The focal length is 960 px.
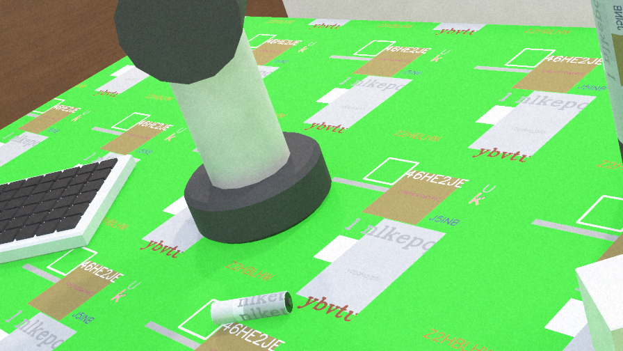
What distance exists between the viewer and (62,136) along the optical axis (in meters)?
1.00

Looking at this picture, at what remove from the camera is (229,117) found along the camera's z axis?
656 mm

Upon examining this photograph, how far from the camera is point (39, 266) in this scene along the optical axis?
75.5cm

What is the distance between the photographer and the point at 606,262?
0.45m

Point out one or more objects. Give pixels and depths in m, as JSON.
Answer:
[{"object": "battery", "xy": [252, 308], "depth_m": 0.587}]

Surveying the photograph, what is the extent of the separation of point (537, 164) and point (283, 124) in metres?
0.27

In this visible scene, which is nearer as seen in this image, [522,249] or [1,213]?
[522,249]

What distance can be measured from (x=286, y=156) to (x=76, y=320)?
186 millimetres

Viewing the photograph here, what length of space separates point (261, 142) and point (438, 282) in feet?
0.57

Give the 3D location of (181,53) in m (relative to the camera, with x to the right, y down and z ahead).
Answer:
(-0.084, -0.079, 0.620)

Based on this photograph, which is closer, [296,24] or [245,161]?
[245,161]

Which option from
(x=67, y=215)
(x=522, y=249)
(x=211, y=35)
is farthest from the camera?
(x=67, y=215)

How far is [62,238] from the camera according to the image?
756mm

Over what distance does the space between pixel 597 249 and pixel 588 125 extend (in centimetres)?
15.0

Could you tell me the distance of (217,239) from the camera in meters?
0.69

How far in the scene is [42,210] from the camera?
80.5 centimetres

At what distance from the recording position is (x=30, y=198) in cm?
83.5

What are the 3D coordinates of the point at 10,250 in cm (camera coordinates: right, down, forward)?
(-24.2, 6.0, 77.0)
